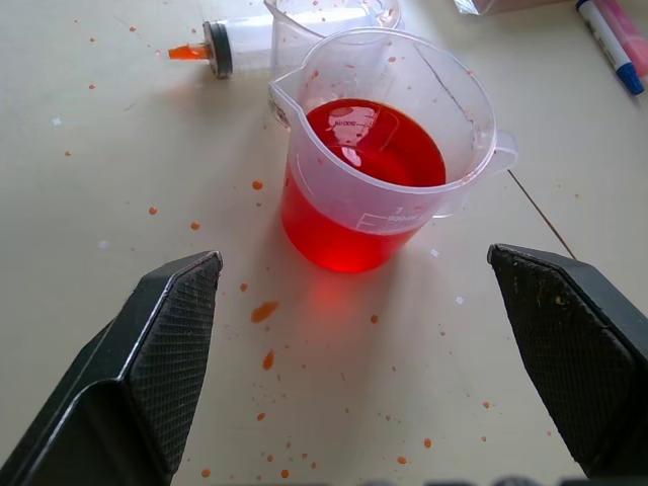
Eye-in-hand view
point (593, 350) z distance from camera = 6.5 centimeters
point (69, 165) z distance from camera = 23.5 centimeters
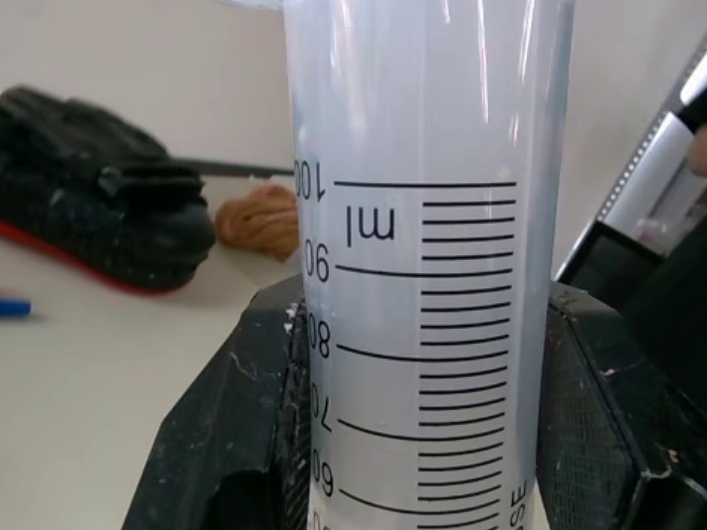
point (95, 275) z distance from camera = 41.8 centimeters
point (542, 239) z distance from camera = 7.5 centimeters
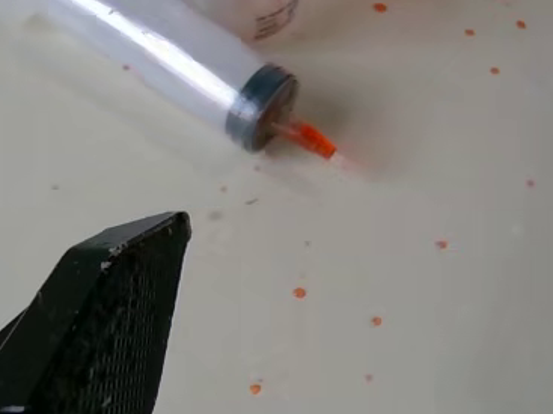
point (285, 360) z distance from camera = 20.0 centimeters
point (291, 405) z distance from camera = 19.2 centimeters
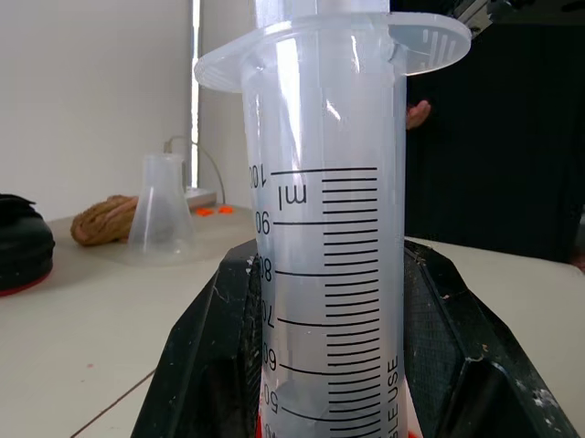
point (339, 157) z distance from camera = 7.1 centimeters
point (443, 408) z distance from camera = 6.2 centimeters
